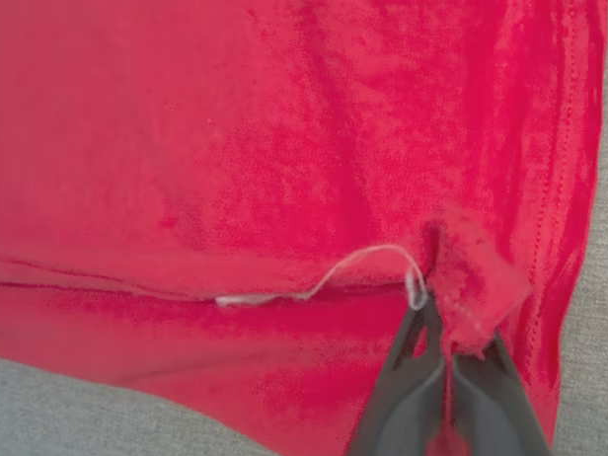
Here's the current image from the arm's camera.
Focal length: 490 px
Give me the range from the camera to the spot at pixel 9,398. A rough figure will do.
about 25 cm

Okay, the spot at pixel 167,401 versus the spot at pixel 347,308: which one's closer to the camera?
the spot at pixel 347,308

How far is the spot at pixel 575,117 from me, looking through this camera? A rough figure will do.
about 14 cm

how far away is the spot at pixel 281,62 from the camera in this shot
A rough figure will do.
about 20 cm

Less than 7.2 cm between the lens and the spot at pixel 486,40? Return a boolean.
false

